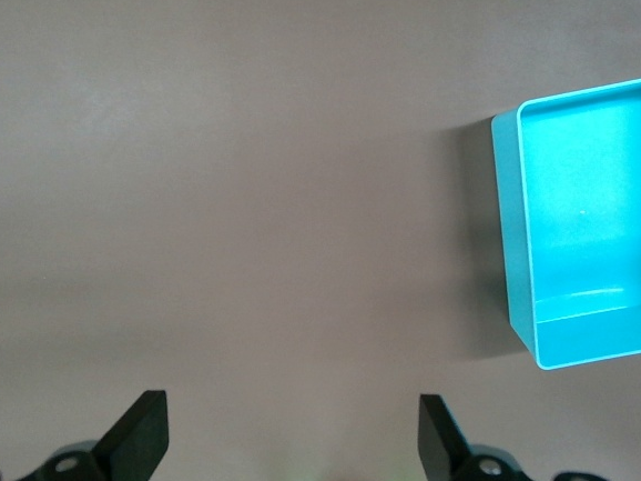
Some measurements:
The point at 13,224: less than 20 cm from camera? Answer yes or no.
no
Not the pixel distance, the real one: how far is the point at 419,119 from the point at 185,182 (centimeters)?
Just about 31.8 cm.
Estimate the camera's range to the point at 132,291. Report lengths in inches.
The camera is 23.8 in from the point at 132,291.
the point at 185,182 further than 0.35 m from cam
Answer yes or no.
yes
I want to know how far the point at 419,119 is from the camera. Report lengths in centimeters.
Its depth is about 55.5 cm.
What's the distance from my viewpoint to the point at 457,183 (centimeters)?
That's 57.3 cm.
